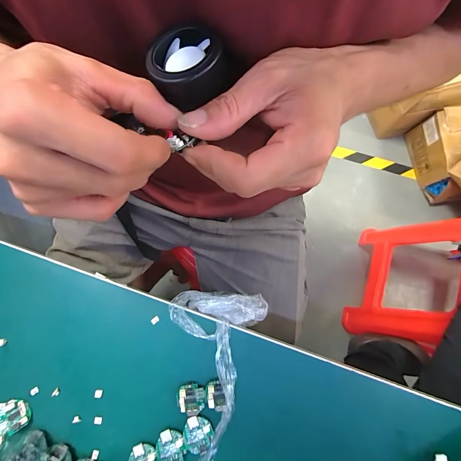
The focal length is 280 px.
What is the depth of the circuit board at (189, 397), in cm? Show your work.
Edge pixels: (191, 381), (191, 416)
Real span ~ 2.9 cm
Span in the image = 416 - 381 = 35 px
Depth = focal length * real span / span in the image = 280 * 2.9 / 35 = 23.2 cm
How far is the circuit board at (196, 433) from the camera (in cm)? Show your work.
Edge pixels: (198, 416), (198, 455)
Real span ~ 3.2 cm
Span in the image = 455 - 416 = 39 px
Depth = focal length * real span / span in the image = 280 * 3.2 / 39 = 23.0 cm
